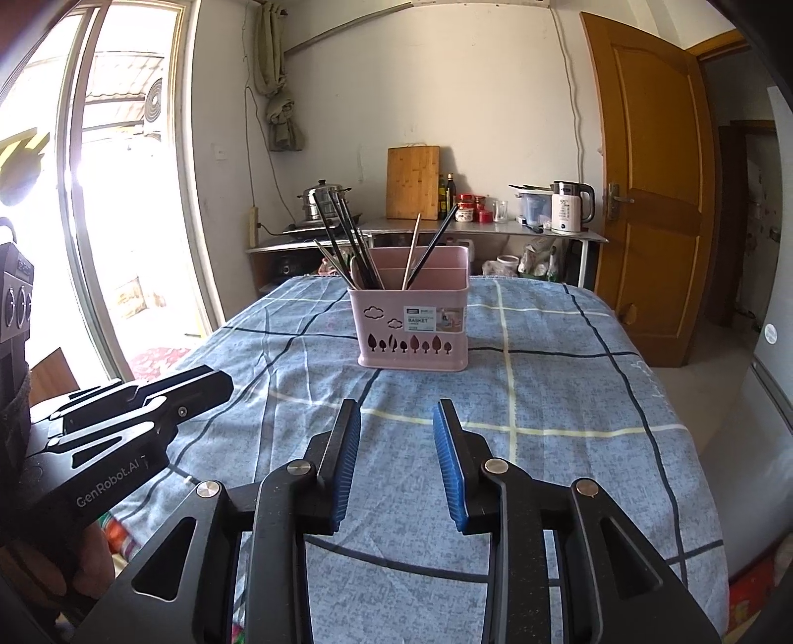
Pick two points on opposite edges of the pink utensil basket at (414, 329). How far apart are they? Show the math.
Real size ~ 13.9 cm
Edges: (352, 308), (466, 308)
Apparent size = 466 - 352 = 114 px
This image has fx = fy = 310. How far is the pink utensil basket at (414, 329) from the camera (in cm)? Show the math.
Depth = focal length * real size / apparent size = 310 * 13.9 / 114 = 37.8 cm
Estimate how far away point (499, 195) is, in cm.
153.1
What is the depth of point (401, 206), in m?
1.66
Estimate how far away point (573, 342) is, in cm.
41.0
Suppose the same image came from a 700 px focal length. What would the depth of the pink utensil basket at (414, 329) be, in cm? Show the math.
Depth = focal length * real size / apparent size = 700 * 13.9 / 114 = 85.4 cm
